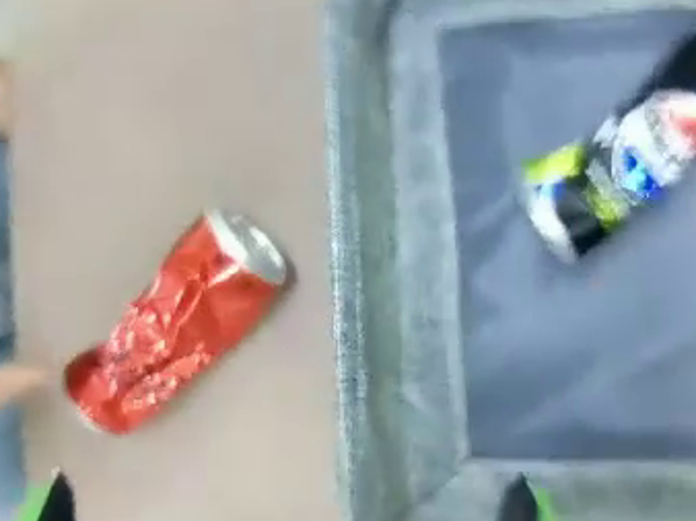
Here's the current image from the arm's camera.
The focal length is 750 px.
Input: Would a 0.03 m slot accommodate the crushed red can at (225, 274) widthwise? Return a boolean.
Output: false
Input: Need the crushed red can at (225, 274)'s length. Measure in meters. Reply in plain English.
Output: At full length, the crushed red can at (225, 274) measures close to 0.132 m.
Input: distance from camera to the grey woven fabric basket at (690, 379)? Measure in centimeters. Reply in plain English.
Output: The camera sees the grey woven fabric basket at (690, 379) at a depth of 28.7 cm.
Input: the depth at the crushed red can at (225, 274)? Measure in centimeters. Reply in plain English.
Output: Seen from the camera, the crushed red can at (225, 274) lies at a depth of 34.8 cm.
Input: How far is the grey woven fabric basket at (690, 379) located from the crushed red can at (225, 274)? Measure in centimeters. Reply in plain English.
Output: The Euclidean distance from the grey woven fabric basket at (690, 379) to the crushed red can at (225, 274) measures 21.7 cm.
